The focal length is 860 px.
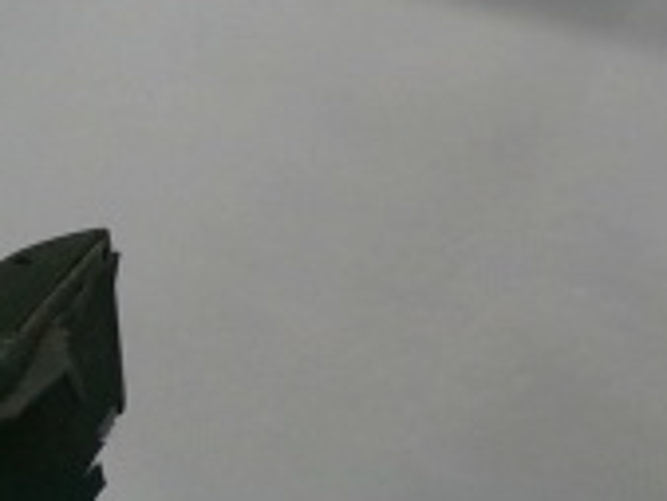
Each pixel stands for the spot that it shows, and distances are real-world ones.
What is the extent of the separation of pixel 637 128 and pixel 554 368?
0.06 meters

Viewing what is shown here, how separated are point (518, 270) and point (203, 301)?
0.07m

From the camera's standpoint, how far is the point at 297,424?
170 mm

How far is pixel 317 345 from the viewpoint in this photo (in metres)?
0.18

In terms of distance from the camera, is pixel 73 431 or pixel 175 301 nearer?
pixel 73 431

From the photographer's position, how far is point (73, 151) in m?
0.22

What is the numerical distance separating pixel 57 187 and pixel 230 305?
0.189 ft

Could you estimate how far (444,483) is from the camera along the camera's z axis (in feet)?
0.53

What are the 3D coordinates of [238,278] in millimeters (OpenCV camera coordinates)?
(-21, 6, 190)

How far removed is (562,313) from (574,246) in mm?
17

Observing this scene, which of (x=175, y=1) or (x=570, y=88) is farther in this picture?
(x=175, y=1)

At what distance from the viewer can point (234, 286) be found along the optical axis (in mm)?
189

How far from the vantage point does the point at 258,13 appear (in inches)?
9.17

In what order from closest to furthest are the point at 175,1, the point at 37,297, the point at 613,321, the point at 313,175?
the point at 37,297, the point at 613,321, the point at 313,175, the point at 175,1

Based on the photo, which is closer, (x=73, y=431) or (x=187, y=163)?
(x=73, y=431)

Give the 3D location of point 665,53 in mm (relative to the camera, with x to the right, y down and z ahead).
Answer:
(82, -48, 207)

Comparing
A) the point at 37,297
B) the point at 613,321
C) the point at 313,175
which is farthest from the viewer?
the point at 313,175

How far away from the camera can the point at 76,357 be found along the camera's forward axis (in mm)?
84

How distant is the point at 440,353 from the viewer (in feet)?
0.57

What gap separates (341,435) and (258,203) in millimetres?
60

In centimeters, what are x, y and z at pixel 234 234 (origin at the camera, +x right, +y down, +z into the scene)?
(-2.2, -0.4, 19.6)

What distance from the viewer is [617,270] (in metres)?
0.18
